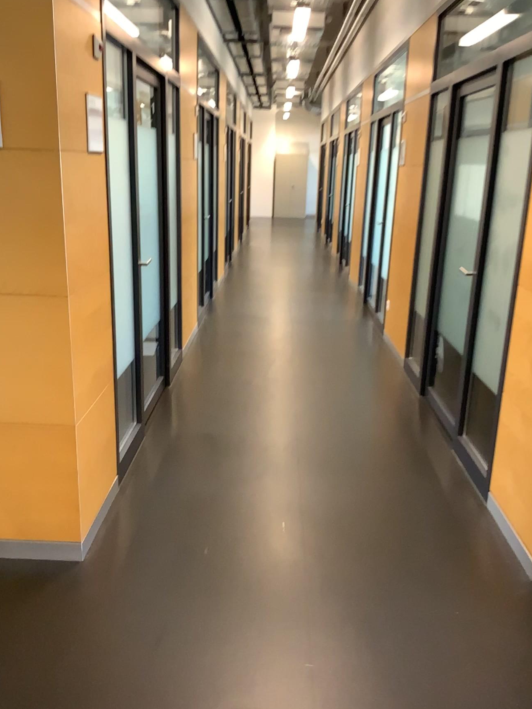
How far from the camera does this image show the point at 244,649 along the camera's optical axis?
7.19 ft

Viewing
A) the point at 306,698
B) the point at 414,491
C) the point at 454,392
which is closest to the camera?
the point at 306,698

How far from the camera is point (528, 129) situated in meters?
2.86

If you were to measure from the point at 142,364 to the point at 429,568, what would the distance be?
77.4 inches

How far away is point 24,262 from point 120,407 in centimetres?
135

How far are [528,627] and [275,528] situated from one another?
1.08m

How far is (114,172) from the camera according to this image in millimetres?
3259

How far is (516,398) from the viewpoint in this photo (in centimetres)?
284

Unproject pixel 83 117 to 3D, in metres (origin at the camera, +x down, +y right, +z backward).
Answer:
(-0.87, -0.67, -2.42)

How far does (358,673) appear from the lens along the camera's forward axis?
2.11m

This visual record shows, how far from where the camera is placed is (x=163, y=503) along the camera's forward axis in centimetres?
312

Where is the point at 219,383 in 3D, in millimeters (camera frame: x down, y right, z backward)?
(203, -328, -4660)

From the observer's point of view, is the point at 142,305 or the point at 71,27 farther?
the point at 142,305

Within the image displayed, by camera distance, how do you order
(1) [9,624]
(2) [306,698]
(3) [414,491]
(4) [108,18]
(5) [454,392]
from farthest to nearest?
(5) [454,392]
(3) [414,491]
(4) [108,18]
(1) [9,624]
(2) [306,698]

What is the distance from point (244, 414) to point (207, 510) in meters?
1.16

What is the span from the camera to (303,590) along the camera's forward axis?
2512 millimetres

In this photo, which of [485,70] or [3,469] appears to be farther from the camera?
[485,70]

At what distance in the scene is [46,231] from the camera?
2.29 m

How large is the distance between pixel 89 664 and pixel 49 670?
0.40 ft

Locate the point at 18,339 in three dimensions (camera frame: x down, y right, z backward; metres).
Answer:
(-0.05, -0.91, -2.41)

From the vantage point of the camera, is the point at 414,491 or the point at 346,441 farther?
the point at 346,441

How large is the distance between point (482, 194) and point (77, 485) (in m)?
2.29

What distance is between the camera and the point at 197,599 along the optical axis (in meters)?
2.43
